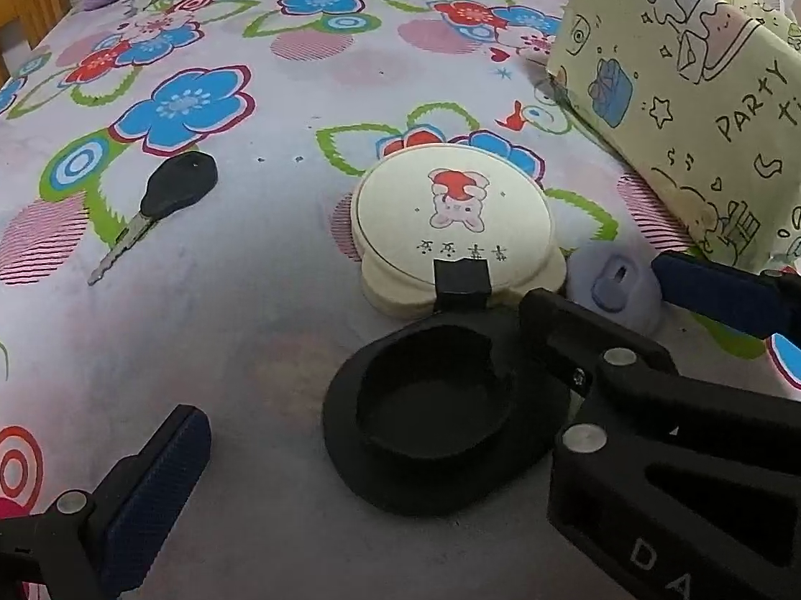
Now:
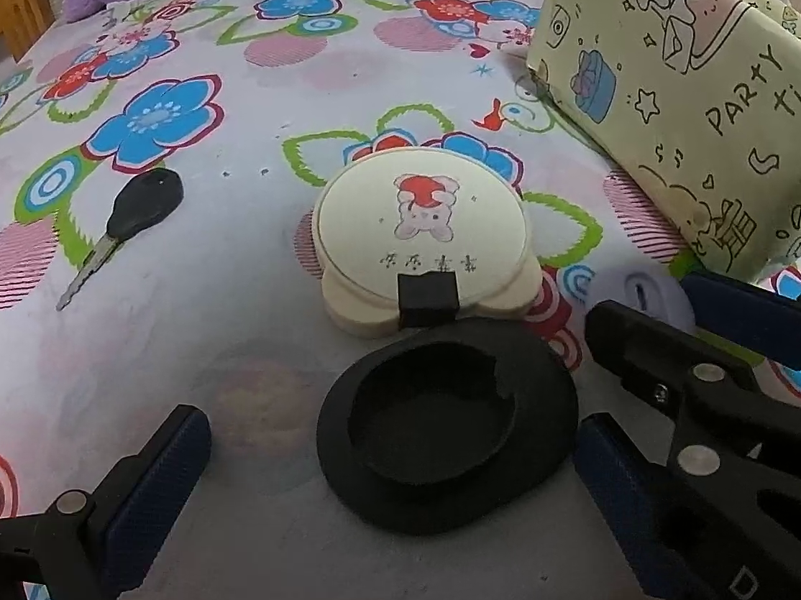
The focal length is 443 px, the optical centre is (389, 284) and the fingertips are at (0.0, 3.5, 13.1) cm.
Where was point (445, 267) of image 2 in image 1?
[477, 255]
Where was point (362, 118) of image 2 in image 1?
[391, 113]
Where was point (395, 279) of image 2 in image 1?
[431, 264]
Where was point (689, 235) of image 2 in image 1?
[696, 234]
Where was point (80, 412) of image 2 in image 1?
[112, 385]
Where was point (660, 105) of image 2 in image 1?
[673, 112]
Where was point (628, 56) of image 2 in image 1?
[645, 66]
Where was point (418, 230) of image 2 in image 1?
[452, 220]
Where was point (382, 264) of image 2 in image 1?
[419, 250]
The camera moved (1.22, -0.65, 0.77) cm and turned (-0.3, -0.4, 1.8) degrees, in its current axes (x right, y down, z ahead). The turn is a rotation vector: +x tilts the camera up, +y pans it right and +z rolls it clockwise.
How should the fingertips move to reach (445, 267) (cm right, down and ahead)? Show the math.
Match in image 1: (477, 255)
Lens distortion: small
With the camera's turn undone = (477, 255) rotated by (0.3, 0.4, -1.8) degrees = (479, 250)
Parallax in x = 479 - 445 = 34 px
Pixels from centre = 479 - 389 = 90 px
Depth = (focal length * move right - pixels from centre * move ahead) / parallax = (443 * 1.22 - 90 * 0.77) / 34 = (540.46 - 69.3) / 34 = 471.16 / 34 = 13.9 cm
Right of the camera = (x - centre x) * depth / focal length = (445 - 389) * 13.9 / 443 = 1.8 cm
Down from the camera = (y - centre y) * depth / focal length = (267 - 284) * 13.9 / 443 = -0.5 cm
Offset = (right, down, depth) - fingertips = (1.8, -0.5, 13.9) - (0.0, 3.5, 13.1) = (1.8, -4.0, 0.8) cm
Between the fingers? no
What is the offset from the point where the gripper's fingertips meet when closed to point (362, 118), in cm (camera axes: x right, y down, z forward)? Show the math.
Match in image 1: (391, 113)
Lens distortion: small
With the camera's turn undone = (391, 113) rotated by (0.3, 0.4, -1.8) degrees = (389, 110)
Parallax in x = 389 - 362 = 27 px
Pixels from centre = 389 - 389 = 0 px
Depth = (focal length * move right - pixels from centre * move ahead) / parallax = (443 * 1.22 - 0 * 0.77) / 27 = (540.46 - 0) / 27 = 540.46 / 27 = 20.0 cm
Right of the camera: about -1.3 cm
Down from the camera: about -7.9 cm
Offset = (right, down, depth) - fingertips = (-1.3, -7.9, 20.0) - (0.0, 3.5, 13.1) = (-1.3, -11.4, 6.9) cm
Between the fingers? no
